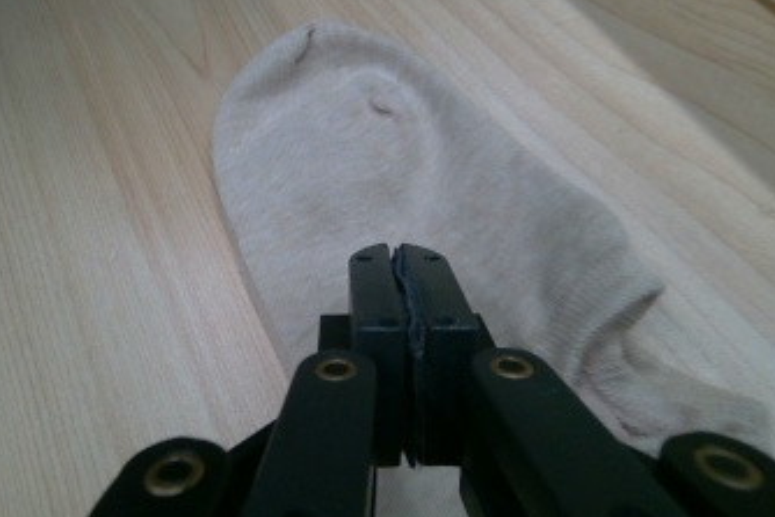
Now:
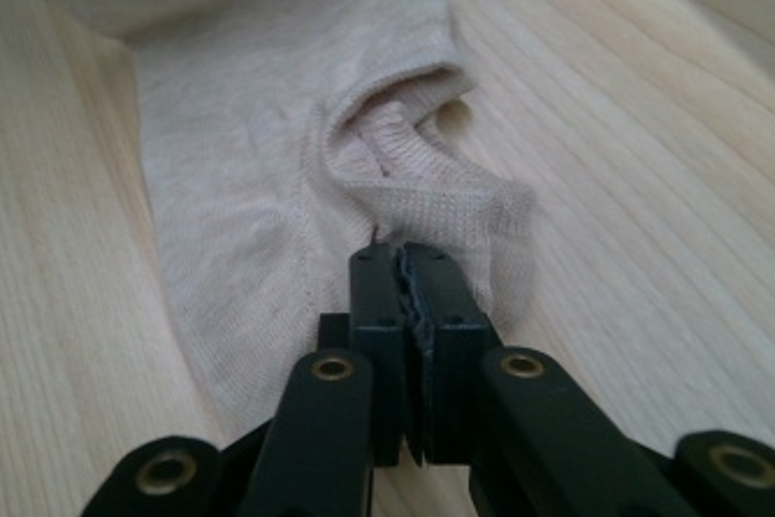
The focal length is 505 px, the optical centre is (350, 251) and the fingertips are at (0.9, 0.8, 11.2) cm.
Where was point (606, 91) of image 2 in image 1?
[598, 181]
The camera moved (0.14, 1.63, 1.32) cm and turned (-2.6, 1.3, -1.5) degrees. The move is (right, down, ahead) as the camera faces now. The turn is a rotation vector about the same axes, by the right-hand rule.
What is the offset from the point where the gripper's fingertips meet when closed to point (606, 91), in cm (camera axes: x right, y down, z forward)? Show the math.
Same point in image 1: (598, 181)
Lens distortion: small
Without the rotation = (598, 181) rotated by (2.6, -1.3, 1.5) degrees = (588, 165)
Shift in y = 165 - 91 = 74 px
Pixels from centre = 165 - 251 = -86 px
Depth = (focal length · move down - pixels from centre · move ahead) / shift = (505 · 1.63 - (-86) · 1.32) / 74 = (823.15 - (-113.52)) / 74 = 936.67 / 74 = 12.7 cm
Right of the camera = (x - centre x) · depth / focal length = (606 - 350) · 12.7 / 505 = 6.4 cm
Down from the camera = (y - centre y) · depth / focal length = (91 - 251) · 12.7 / 505 = -4.0 cm
Offset = (right, down, depth) - fingertips = (6.4, -4.0, 12.7) - (0.9, 0.8, 11.2) = (5.5, -4.8, 1.5) cm
Would closing now pinch that exact spot? no
